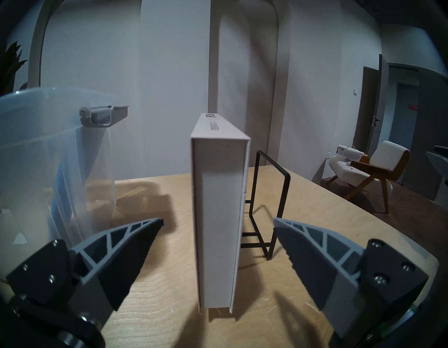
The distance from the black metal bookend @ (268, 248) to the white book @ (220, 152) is 0.241 metres.
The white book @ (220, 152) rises 0.198 metres from the table.
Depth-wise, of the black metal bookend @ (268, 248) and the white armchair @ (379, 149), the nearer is the black metal bookend.
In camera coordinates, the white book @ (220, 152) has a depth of 0.090 metres.
